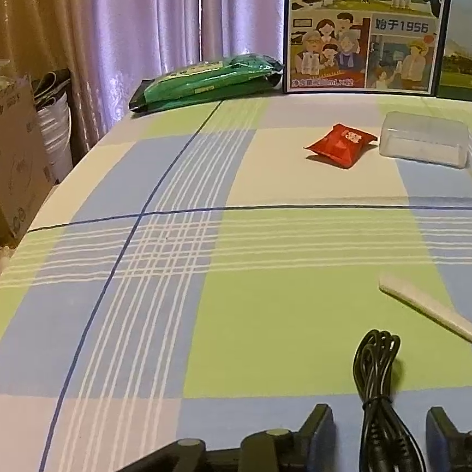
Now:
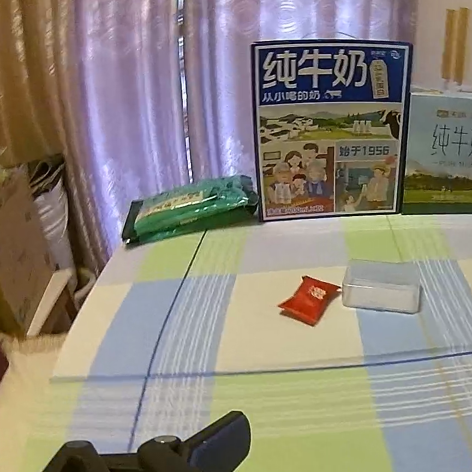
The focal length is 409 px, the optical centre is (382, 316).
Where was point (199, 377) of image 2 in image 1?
[205, 212]
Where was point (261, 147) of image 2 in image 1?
[292, 14]
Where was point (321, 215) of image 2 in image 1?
[350, 90]
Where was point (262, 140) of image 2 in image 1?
[294, 7]
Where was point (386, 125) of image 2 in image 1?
[427, 2]
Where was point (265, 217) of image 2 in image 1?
[289, 89]
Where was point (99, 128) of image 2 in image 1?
[109, 42]
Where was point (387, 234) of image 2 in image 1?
[423, 108]
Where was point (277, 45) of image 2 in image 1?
out of view
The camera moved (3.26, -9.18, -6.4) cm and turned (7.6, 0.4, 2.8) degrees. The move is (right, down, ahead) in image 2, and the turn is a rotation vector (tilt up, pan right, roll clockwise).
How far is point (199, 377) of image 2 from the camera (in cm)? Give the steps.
Same point in image 1: (205, 212)
Lens distortion: too large to triangulate
Depth ≈ 35.4 cm
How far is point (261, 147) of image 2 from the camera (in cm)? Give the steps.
Same point in image 1: (292, 14)
Lens distortion: too large to triangulate
Depth ≈ 53.2 cm
